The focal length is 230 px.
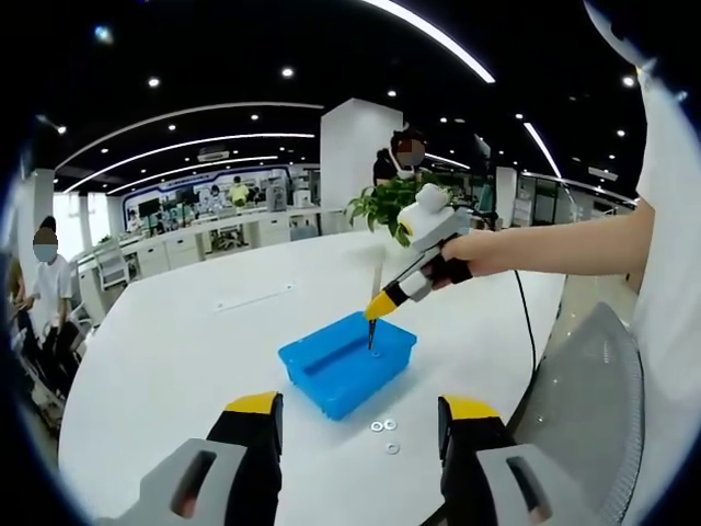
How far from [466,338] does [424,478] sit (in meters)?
0.286

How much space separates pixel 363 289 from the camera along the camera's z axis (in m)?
0.610

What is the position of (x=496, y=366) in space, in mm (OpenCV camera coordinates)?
(222, 138, 322)

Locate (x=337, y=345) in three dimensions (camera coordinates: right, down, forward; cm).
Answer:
(-4.2, 10.2, 36.9)

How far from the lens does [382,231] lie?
1.361 metres

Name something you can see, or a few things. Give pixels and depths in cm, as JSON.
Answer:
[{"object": "container", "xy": [328, 373], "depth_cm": 32.5}, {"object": "table washers", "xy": [376, 425], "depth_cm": 24.3}, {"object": "tweezers", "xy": [372, 329], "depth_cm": 31.8}]

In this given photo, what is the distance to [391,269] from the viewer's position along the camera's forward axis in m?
0.756

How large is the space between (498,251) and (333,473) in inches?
12.50

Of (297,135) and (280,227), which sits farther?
(297,135)

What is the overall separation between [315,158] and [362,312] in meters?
5.566

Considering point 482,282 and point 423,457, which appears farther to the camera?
point 482,282

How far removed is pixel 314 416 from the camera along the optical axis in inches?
9.97

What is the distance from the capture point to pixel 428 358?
35.8 centimetres

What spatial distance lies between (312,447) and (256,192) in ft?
18.828

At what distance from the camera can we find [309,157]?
4930 mm

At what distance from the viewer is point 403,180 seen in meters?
0.760

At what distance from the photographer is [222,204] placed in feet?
14.257
